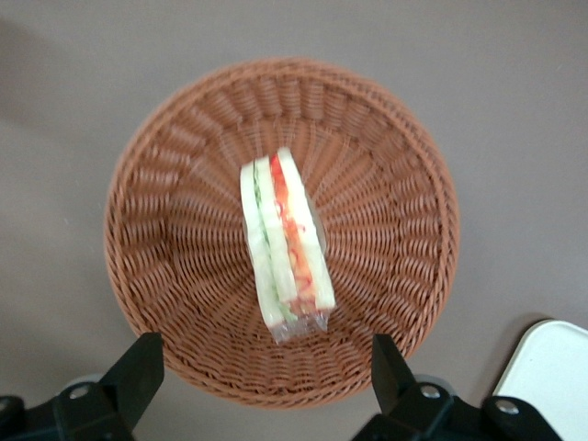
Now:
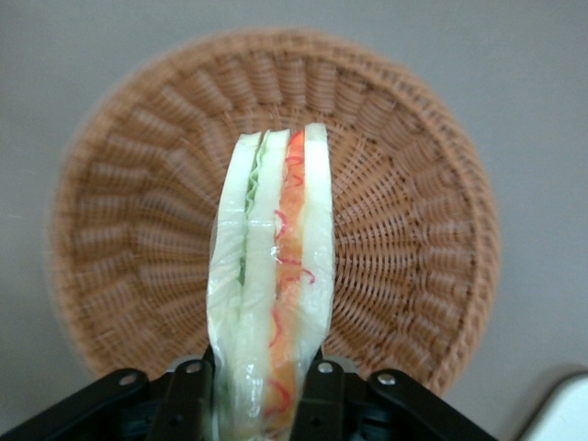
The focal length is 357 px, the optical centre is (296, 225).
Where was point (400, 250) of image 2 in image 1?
[384, 225]
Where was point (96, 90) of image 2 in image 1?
[129, 113]
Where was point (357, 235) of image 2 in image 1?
[349, 215]
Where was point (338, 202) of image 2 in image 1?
[332, 189]
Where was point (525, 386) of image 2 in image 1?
[498, 335]
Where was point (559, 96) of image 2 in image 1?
[497, 97]
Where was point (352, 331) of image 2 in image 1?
[351, 295]
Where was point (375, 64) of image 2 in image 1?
[352, 80]
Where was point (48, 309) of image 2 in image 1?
[92, 299]
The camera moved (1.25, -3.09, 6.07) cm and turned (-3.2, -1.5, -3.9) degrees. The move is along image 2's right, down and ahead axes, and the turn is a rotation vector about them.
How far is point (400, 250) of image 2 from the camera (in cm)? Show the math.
Match in image 1: (384, 225)
Lens distortion: small
Without the rotation = (384, 225) rotated by (3.2, 1.5, 3.9) degrees = (395, 211)
Disparity in y = 211 - 250 = -39 px
Pixels from centre = 211 - 225 = -14 px
Depth = (focal length * move down - pixels from centre * move ahead) / disparity = (357 * (-3.09) - (-14) * 6.07) / (-39) = (-1103.13 - (-84.98)) / (-39) = -1018.15 / (-39) = 26.1 cm
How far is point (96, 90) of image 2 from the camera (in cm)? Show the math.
Match in image 1: (129, 113)
Lens distortion: small
Without the rotation = (129, 113) rotated by (3.2, 1.5, 3.9) degrees = (146, 81)
Disparity in x = 146 - 96 = 50 px
Pixels from centre = 146 - 296 = -150 px
Depth = (focal length * move right - pixels from centre * move ahead) / disparity = (357 * 1.25 - (-150) * 6.07) / 50 = (446.25 - (-910.5)) / 50 = 1356.75 / 50 = 27.1 cm
